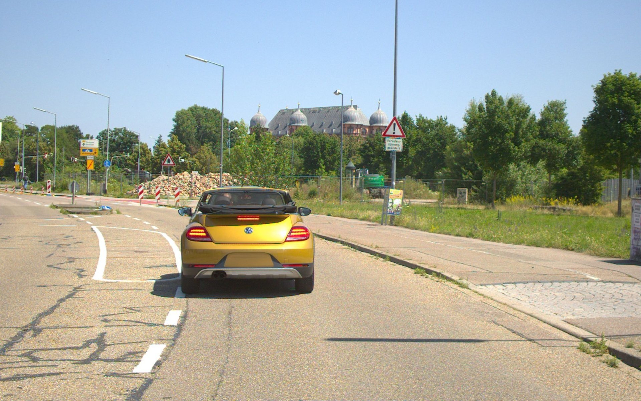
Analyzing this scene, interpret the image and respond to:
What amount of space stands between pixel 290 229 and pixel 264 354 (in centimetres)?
438

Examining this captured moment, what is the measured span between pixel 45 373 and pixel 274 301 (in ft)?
19.0

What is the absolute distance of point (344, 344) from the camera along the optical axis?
429 inches

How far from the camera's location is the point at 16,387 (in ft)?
28.7

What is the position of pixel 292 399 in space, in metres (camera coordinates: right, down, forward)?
(-0.19, 1.43, 8.13)

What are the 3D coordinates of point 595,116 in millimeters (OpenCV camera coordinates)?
(13301, -3795, 54886)

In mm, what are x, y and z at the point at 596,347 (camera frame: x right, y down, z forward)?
(2654, 1427, 10917)

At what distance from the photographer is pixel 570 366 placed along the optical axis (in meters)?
9.73

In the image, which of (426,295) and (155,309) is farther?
(426,295)

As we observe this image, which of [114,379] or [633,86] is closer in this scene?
[114,379]

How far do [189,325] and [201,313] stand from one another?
121cm

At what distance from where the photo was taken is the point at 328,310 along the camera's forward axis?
13860mm

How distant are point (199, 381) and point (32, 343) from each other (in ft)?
9.44

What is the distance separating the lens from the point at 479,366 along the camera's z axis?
9.63m

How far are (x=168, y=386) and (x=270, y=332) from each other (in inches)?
126

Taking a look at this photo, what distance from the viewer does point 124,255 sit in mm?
23445

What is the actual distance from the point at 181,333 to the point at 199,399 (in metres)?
3.48

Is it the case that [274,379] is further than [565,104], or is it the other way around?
[565,104]

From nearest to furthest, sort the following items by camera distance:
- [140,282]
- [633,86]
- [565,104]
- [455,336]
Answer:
[455,336], [140,282], [633,86], [565,104]

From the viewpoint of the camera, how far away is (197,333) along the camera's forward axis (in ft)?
38.5

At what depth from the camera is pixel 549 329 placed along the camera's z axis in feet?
40.0

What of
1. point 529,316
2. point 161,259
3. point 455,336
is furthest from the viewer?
point 161,259

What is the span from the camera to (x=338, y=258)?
22.7 metres
